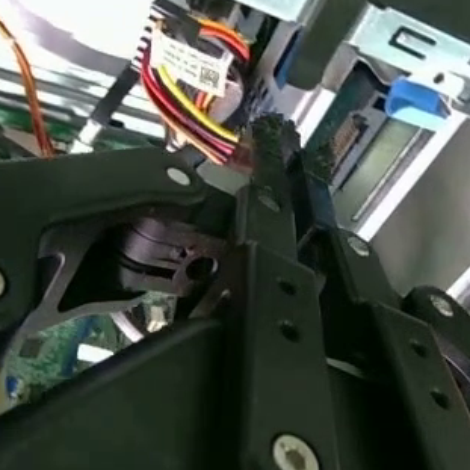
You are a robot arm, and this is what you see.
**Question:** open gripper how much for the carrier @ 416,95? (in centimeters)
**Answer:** 1.1 cm

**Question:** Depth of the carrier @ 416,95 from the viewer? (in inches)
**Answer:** 6.5 in

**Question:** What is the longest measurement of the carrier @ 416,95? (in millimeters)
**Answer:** 18 mm

